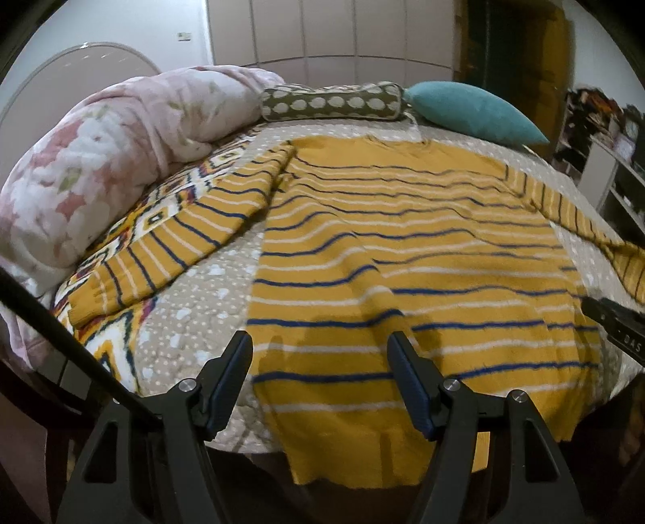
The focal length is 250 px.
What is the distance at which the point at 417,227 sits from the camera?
0.250 m

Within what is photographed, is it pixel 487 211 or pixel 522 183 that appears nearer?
pixel 487 211

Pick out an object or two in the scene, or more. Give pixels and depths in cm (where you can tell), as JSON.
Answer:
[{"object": "bundled pink floral duvet", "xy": [100, 161]}, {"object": "patterned blanket", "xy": [161, 210], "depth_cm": 34.1}, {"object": "mustard-yellow sweater", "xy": [403, 241], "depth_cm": 24.3}]

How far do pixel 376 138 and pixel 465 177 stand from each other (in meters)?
0.208

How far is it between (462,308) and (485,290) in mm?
37

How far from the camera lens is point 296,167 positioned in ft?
1.206

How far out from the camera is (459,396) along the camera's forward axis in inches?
2.54

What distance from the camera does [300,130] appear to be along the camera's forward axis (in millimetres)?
547

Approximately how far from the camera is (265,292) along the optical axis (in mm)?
195

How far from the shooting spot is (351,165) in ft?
1.215

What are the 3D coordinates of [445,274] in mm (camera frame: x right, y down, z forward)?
(108, 4, 197)

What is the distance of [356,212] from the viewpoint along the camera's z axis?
28.1 cm

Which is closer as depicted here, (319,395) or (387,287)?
(319,395)

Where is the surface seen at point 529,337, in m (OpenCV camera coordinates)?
(0.176, 0.057, 0.149)

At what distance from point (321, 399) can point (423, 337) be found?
8.0 cm

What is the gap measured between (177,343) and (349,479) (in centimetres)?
16.0

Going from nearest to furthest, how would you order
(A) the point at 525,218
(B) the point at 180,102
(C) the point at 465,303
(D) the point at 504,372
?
(D) the point at 504,372
(C) the point at 465,303
(A) the point at 525,218
(B) the point at 180,102

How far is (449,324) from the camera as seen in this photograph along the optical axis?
0.535 ft
